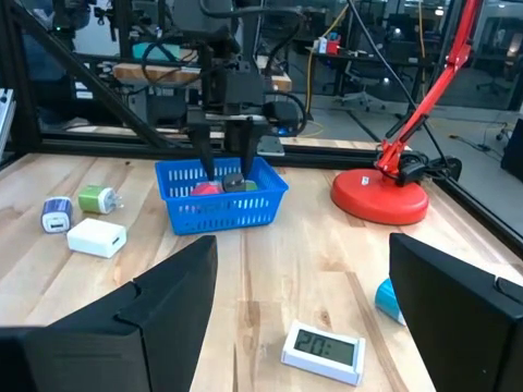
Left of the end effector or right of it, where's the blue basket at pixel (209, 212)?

left

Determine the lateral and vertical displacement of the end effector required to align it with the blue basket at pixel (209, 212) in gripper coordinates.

9.0cm to the left; 11.3cm down

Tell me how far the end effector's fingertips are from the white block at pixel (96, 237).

33.5cm

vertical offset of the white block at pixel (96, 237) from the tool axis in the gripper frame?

12.1cm down

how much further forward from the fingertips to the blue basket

28.6cm

